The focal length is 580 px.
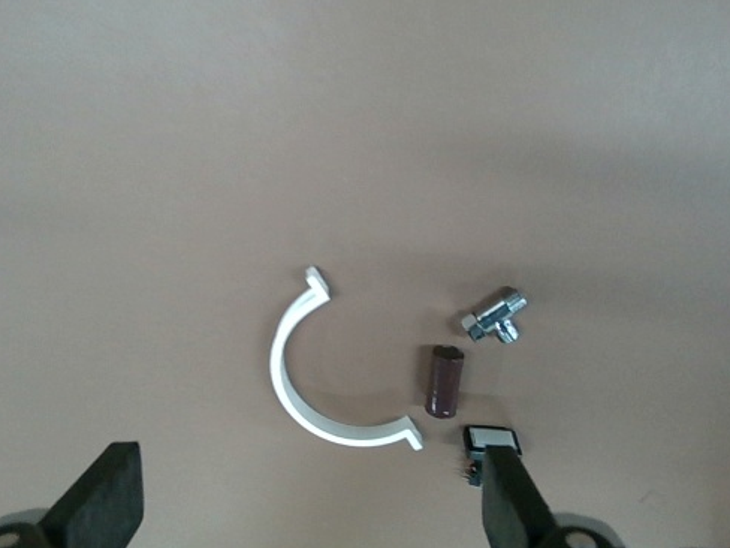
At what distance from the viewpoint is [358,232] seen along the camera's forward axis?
1.658ft

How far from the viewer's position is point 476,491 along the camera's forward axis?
1.942 ft

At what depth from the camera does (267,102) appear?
469mm

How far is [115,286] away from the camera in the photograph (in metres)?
0.520

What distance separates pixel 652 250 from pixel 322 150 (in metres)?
0.301

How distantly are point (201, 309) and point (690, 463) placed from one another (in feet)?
1.639

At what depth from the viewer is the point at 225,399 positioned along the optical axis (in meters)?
0.557

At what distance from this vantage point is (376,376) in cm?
55.0

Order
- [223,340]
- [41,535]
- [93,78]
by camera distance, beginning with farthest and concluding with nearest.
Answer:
[223,340] > [93,78] > [41,535]

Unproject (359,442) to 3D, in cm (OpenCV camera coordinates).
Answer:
(-0.5, 15.7, 54.7)

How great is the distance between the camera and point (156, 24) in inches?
17.68

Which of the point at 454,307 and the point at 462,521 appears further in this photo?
the point at 462,521

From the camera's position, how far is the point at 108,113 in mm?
471

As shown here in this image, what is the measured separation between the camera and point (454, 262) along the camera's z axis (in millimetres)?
514

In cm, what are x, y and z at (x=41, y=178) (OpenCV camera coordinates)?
(-28.0, -8.2, 48.8)

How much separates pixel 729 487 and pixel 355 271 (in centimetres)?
43.9

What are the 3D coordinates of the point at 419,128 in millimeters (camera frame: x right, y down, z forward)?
(45, -121, 477)

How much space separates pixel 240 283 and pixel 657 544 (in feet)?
1.663

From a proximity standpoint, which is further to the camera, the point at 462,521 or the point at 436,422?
the point at 462,521

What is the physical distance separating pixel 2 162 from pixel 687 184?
58.5 centimetres

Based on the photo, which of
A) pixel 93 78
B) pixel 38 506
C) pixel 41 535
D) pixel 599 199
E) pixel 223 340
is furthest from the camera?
pixel 38 506

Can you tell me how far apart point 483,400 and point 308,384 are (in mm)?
167

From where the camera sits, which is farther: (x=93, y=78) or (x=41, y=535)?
(x=93, y=78)
